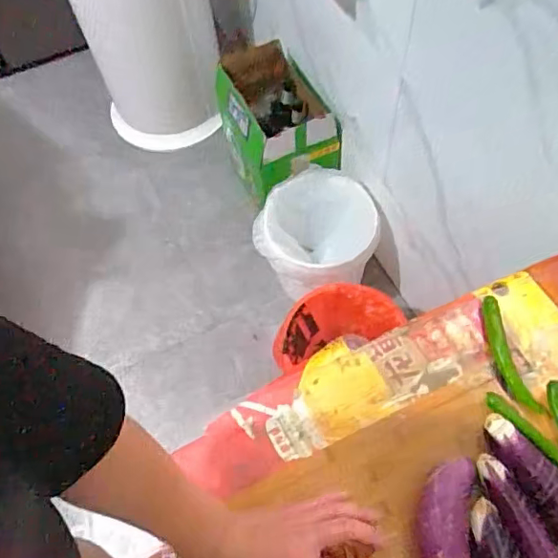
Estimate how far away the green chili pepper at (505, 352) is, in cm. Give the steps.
Opposite edges: (483, 297), (535, 412)
Real size ≈ 14.5 cm
Size in the image = √((535 - 483)² + (412 - 297)²) = 126 px
Focal length ≈ 530 px
Distance from the camera = focal length × real size / size in the image = 530 × 14.5 / 126 = 61.0 cm
